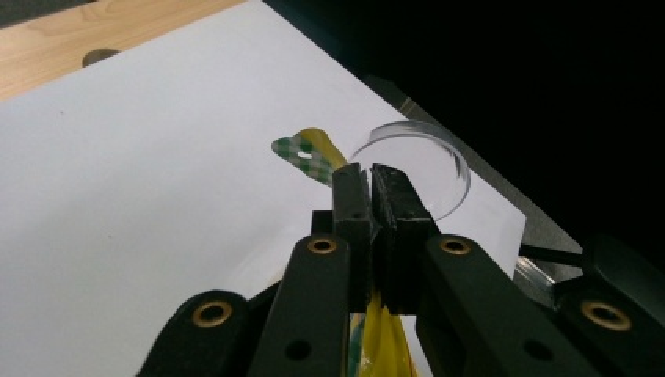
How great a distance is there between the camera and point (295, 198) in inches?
13.80

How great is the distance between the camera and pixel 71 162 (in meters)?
0.281

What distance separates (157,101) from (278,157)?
0.132 meters

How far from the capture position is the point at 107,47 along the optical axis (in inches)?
14.61

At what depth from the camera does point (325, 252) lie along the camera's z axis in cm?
7.3

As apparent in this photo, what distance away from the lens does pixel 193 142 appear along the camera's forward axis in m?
0.335

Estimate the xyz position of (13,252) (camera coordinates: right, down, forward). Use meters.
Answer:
(-0.224, 0.044, 0.237)

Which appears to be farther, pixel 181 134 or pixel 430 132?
pixel 181 134

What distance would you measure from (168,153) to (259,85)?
0.464ft

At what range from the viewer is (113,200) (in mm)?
280

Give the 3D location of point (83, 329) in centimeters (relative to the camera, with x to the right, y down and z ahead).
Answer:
(-17.1, 9.6, 23.2)

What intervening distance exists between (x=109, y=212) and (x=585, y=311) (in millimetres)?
311

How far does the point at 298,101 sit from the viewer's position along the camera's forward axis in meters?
0.419

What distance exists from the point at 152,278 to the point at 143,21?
32.2cm

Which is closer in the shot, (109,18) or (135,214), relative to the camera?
(135,214)

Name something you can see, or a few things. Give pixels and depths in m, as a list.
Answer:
- matt white paper sheet (118, 195): 0.283 m

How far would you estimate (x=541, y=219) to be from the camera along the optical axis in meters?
1.559
